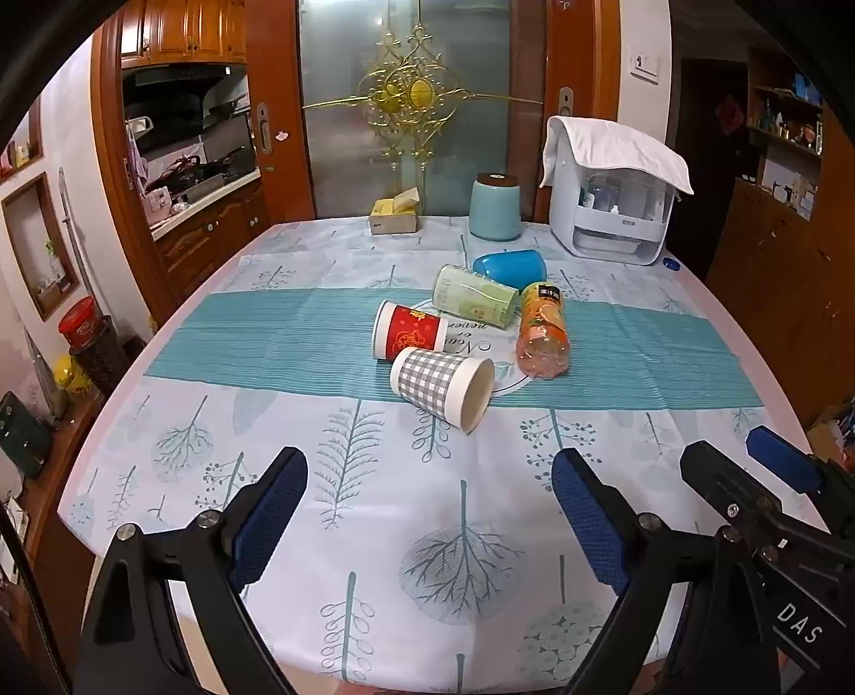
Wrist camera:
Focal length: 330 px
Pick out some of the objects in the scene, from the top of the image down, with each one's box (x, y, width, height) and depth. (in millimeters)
1. white cloth: [541, 116, 152, 78], 436 mm
2. white plastic storage box: [542, 117, 150, 148], 513 mm
3. teal canister: [469, 173, 53, 69], 618 mm
4. yellow tissue box: [369, 189, 50, 46], 660 mm
5. blue cup: [472, 250, 75, 41], 464 mm
6. light green paper cup: [432, 265, 86, 64], 416 mm
7. orange juice bottle: [516, 282, 54, 97], 340 mm
8. red paper cup: [372, 301, 76, 59], 349 mm
9. checkered paper cup: [390, 347, 104, 87], 279 mm

